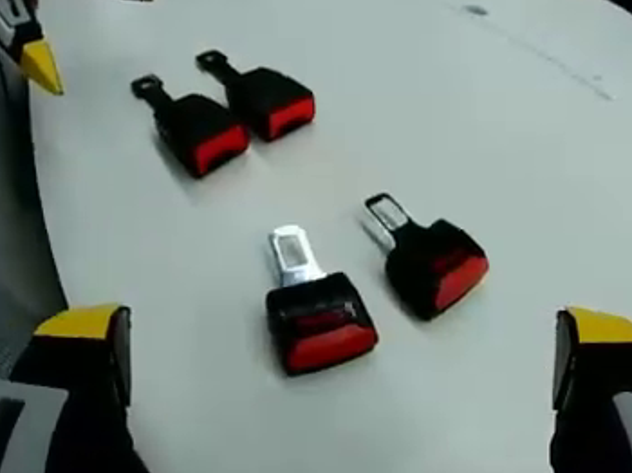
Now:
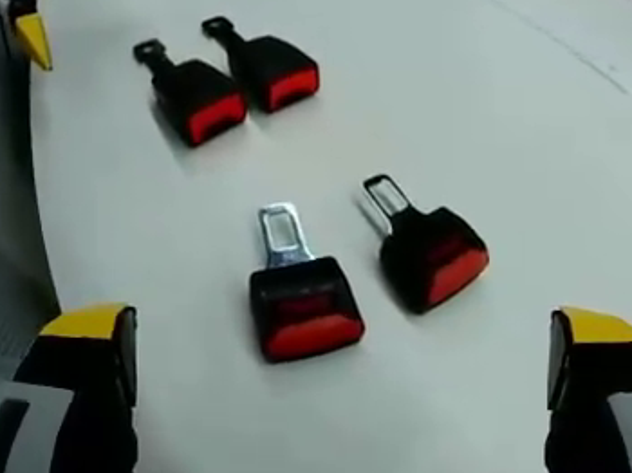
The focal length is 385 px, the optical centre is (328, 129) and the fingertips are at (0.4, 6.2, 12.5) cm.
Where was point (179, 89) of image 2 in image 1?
[180, 122]
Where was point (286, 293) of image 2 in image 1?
[302, 309]
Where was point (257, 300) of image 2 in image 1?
[275, 318]
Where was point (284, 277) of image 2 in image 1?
[298, 295]
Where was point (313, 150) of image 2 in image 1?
[314, 174]
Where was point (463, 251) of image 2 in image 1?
[464, 260]
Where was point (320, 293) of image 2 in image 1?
[334, 307]
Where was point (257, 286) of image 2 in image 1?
[274, 304]
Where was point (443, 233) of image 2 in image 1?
[445, 244]
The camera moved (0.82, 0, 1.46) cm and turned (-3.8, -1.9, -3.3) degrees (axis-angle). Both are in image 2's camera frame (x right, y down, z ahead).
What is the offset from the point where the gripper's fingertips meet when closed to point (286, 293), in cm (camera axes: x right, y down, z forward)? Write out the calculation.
Same point in image 1: (302, 309)
Lens distortion: large, but it has little effect on this depth
With the camera's turn undone = (302, 309) rotated by (3.8, 1.9, 3.3) degrees = (306, 277)
Disparity in x = 306 − 286 = 20 px
Pixels from centre = 306 − 328 = -22 px
Depth = (focal length × move right − pixels from centre × move ahead) / disparity = (385 × 0.82 − (-22) × 1.46) / 20 = (315.7 − (-32.12)) / 20 = 347.82 / 20 = 17.4 cm
Right of the camera ≈ -2.0 cm
Down from the camera ≈ 8.0 cm
From the fingertips = (right, down, depth) − fingertips = (-2.0, 8.0, 17.4) − (0.4, 6.2, 12.5) = (-2.4, 1.8, 4.9) cm
Would closing now pinch that exact spot? no
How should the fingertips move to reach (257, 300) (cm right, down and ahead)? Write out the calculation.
Same point in image 1: (275, 318)
Lens distortion: large, but it has little effect on this depth
With the camera's turn undone = (275, 318) rotated by (3.8, 1.9, 3.3) degrees = (280, 284)
Disparity in x = 280 − 257 = 23 px
Pixels from centre = 280 − 328 = -48 px
Depth = (focal length × move right − pixels from centre × move ahead) / disparity = (385 × 0.82 − (-48) × 1.46) / 23 = (315.7 − (-70.08)) / 23 = 385.78 / 23 = 16.8 cm
Right of the camera ≈ -3.4 cm
Down from the camera ≈ 8.1 cm
From the fingertips = (right, down, depth) − fingertips = (-3.4, 8.1, 16.8) − (0.4, 6.2, 12.5) = (-3.8, 1.9, 4.3) cm
Would closing now pinch that exact spot? no
